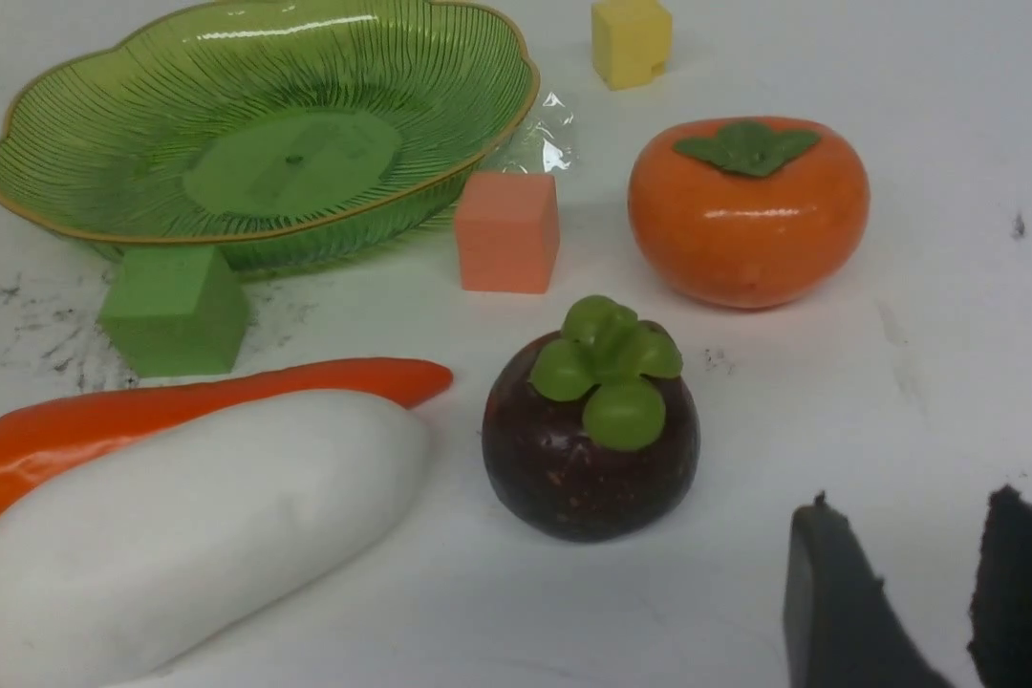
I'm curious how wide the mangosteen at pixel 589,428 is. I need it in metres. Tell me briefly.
The estimated width of the mangosteen at pixel 589,428 is 0.064 m.
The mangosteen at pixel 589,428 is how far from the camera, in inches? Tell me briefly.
From the lens, the mangosteen at pixel 589,428 is about 8.8 in away.
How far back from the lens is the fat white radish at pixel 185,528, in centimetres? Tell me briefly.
The camera is separated from the fat white radish at pixel 185,528 by 21.2 cm.
